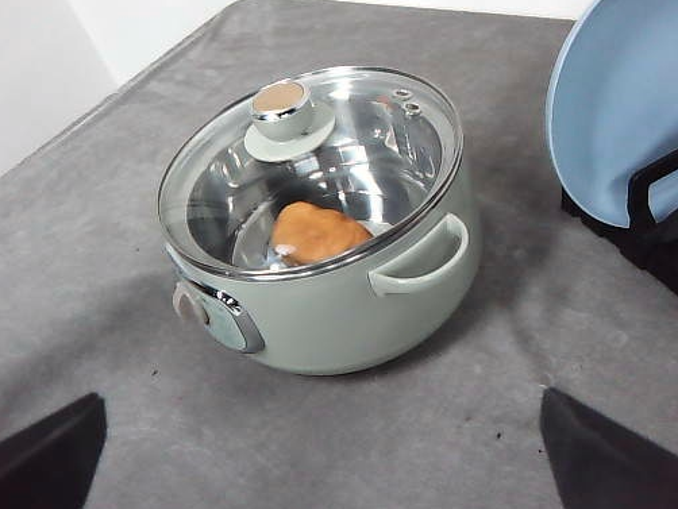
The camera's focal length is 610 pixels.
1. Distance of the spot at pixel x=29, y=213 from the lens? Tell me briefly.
It's about 30.4 in away.
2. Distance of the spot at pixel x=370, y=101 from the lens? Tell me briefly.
It's about 19.4 in away.
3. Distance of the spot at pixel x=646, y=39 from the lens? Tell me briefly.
It's about 18.4 in away.
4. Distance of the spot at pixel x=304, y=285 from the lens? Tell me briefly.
It's about 15.5 in away.
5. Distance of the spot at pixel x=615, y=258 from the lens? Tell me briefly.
It's about 19.8 in away.
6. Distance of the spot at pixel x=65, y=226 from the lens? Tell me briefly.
It's about 29.0 in away.
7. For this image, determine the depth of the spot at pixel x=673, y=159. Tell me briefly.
Depth: 18.1 in.
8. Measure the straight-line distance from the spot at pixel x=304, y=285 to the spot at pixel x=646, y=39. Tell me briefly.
My estimate is 12.5 in.
